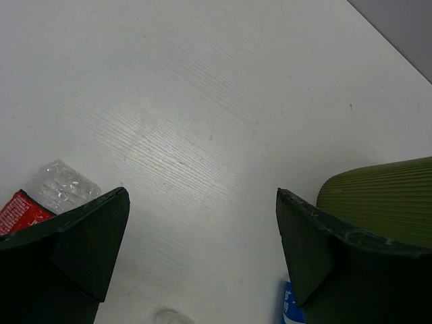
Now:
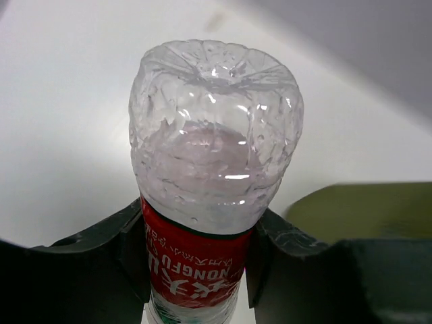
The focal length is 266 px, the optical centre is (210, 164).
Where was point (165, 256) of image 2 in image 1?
moved
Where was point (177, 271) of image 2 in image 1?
moved
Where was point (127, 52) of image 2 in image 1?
out of view
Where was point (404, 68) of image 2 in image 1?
out of view
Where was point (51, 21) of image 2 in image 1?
out of view
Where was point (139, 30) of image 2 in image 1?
out of view
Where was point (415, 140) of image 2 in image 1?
out of view
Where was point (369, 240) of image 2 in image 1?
on the gripper
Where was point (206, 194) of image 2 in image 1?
moved
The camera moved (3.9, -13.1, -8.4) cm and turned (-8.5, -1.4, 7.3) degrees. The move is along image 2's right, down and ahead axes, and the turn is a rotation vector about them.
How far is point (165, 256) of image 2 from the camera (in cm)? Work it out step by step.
Match in image 1: it moved, so can't triangulate
Estimated depth ~ 9.6 cm
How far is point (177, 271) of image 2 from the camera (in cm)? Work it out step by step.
Match in image 1: it moved, so can't triangulate
Estimated depth ~ 9.6 cm
